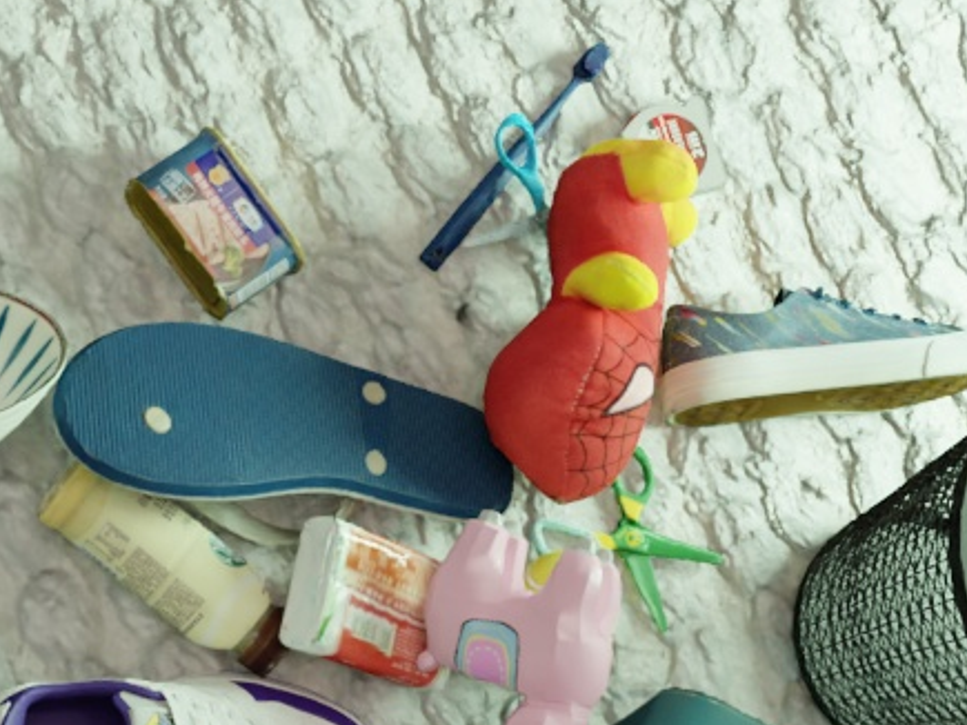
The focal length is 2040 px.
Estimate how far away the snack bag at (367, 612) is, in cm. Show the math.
Edges: (279, 626), (434, 675)
True span across the line of sight ≈ 9.4 cm
Span in the image = √((434 - 279)² + (675 - 626)²) = 163 px
Distance from the camera = focal length · true span / span in the image = 2040 · 9.4 / 163 = 117.6 cm
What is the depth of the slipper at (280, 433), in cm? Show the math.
Edges: (50, 404), (489, 433)
True span across the line of sight ≈ 25.6 cm
Span in the image = √((489 - 50)² + (433 - 404)²) = 440 px
Distance from the camera = focal length · true span / span in the image = 2040 · 25.6 / 440 = 118.7 cm
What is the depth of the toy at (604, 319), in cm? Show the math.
Edges: (660, 139), (535, 488)
True span across the line of sight ≈ 22.0 cm
Span in the image = √((660 - 535)² + (488 - 139)²) = 371 px
Distance from the camera = focal length · true span / span in the image = 2040 · 22.0 / 371 = 121.0 cm
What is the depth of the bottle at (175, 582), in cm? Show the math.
Edges: (62, 475), (283, 654)
True span across the line of sight ≈ 16.3 cm
Span in the image = √((283 - 62)² + (654 - 475)²) = 284 px
Distance from the camera = focal length · true span / span in the image = 2040 · 16.3 / 284 = 117.1 cm
